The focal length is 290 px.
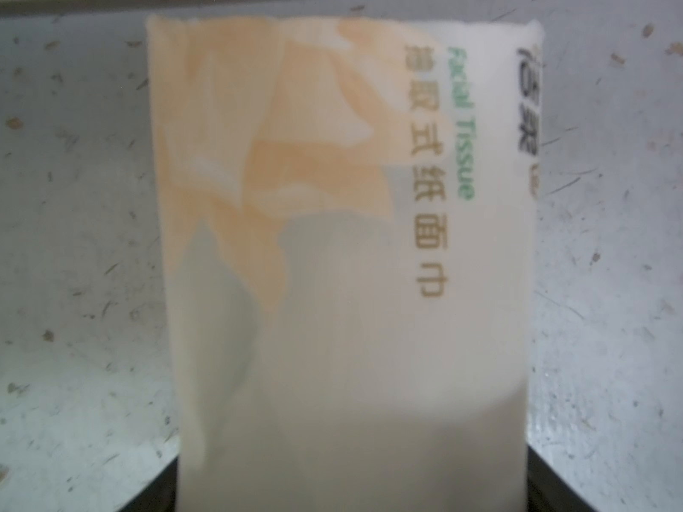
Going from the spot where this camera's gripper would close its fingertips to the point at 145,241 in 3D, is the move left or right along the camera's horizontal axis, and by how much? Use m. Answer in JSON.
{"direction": "left", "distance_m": 0.084}

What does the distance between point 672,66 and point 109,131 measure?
230 mm

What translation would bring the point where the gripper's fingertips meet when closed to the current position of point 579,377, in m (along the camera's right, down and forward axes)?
(0.093, -0.003, 0.017)

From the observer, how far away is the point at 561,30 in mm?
111

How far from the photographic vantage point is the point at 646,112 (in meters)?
0.11

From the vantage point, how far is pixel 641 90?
0.360ft

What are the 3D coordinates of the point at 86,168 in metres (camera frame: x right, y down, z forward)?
(-0.101, -0.033, 0.120)

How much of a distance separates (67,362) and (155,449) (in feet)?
0.16

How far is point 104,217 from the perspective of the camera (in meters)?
0.12

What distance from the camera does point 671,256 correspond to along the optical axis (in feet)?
0.36

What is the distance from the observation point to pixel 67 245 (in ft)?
0.40

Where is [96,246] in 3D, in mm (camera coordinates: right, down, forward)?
(-97, -3, 121)

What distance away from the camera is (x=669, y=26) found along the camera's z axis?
0.357 ft

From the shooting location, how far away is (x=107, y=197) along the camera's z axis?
0.12 meters

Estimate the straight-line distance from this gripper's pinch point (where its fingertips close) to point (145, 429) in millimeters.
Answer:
90

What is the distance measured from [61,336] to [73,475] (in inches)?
2.10

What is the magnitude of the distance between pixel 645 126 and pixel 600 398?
0.11m

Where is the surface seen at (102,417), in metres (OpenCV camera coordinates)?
(-0.096, 0.061, 0.121)

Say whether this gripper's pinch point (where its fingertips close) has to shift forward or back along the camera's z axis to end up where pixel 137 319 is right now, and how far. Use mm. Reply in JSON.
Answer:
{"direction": "forward", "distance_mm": 25}

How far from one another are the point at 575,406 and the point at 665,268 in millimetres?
66

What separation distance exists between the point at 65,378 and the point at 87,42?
12.6 cm

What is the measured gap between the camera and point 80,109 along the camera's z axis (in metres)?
0.12
